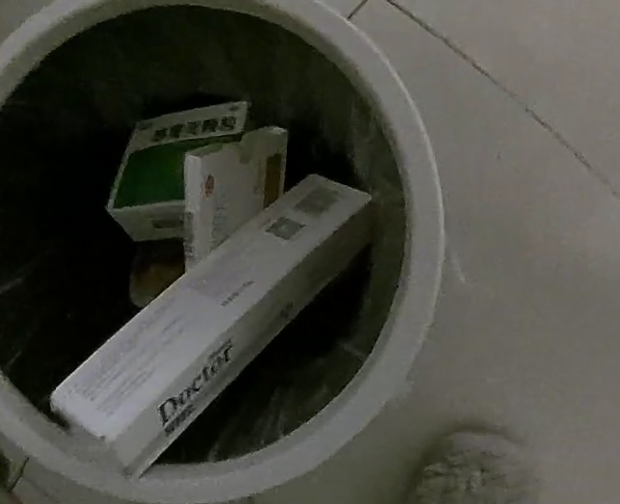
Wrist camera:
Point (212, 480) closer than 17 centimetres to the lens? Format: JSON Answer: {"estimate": false}
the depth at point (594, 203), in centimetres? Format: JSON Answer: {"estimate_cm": 46.3}
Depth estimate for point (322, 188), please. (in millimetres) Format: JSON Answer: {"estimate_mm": 325}
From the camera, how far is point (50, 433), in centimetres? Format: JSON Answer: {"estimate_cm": 25.5}
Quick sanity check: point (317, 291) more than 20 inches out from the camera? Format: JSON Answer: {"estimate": false}
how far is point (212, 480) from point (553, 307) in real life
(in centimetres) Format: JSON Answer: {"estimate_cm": 34.1}
